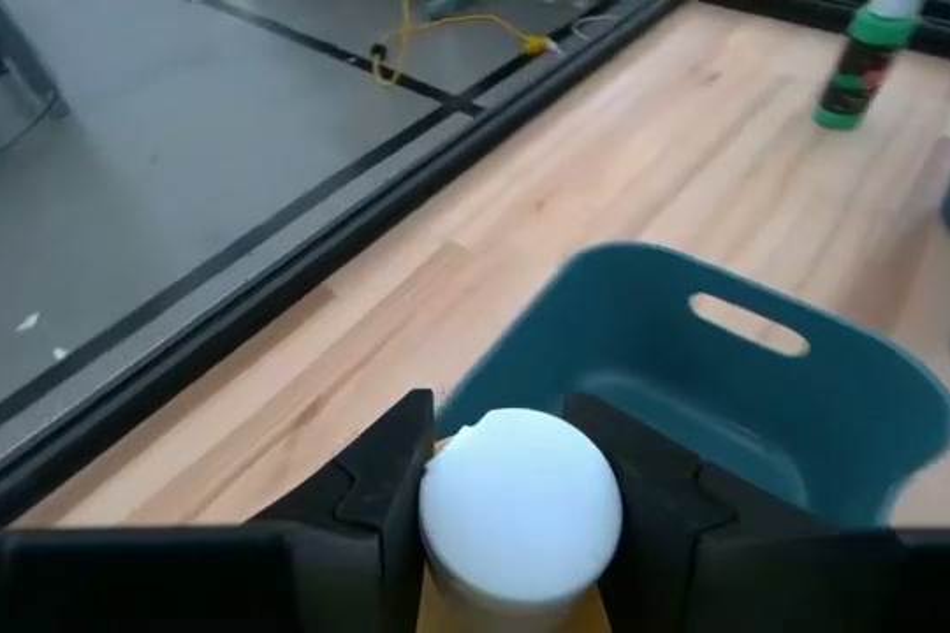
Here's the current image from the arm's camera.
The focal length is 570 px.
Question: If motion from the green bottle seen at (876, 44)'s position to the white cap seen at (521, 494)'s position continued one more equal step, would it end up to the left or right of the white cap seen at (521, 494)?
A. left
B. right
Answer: A

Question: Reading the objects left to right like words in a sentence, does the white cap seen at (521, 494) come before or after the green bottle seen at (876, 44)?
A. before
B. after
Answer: A

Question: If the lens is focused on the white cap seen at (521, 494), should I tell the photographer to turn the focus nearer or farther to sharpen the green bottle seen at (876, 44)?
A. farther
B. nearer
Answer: A

